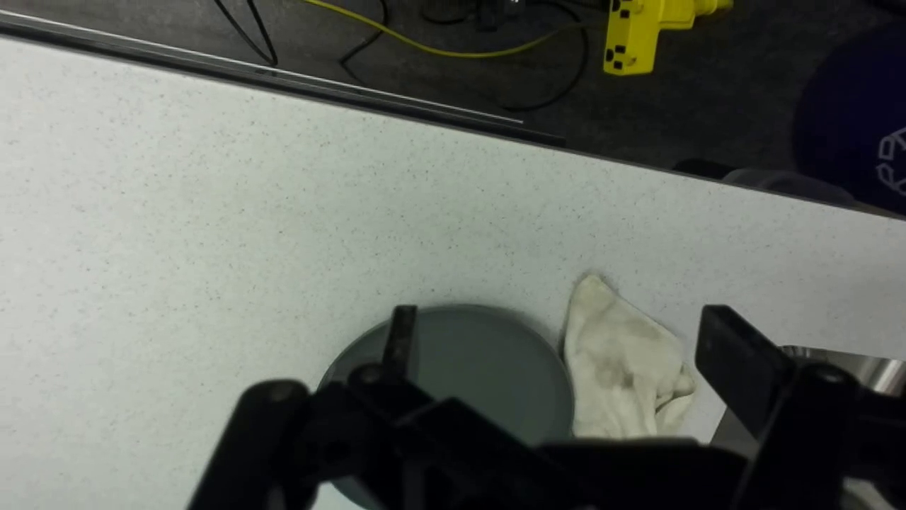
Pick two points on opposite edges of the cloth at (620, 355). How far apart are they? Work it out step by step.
Real size: about 11.3 cm
Edge pixels: (565, 360), (680, 351)
Size in the image = sqrt((680 - 565)^2 + (360 - 351)^2) = 115 px
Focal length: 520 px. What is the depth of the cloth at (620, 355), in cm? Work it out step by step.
Depth = focal length * real size / size in the image = 520 * 11.3 / 115 = 51.1 cm
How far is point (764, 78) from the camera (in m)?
1.337
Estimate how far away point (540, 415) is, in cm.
53.3
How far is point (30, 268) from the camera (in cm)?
42.9
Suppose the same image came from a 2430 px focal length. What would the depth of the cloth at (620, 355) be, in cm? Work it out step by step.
Depth = focal length * real size / size in the image = 2430 * 11.3 / 115 = 238.8 cm
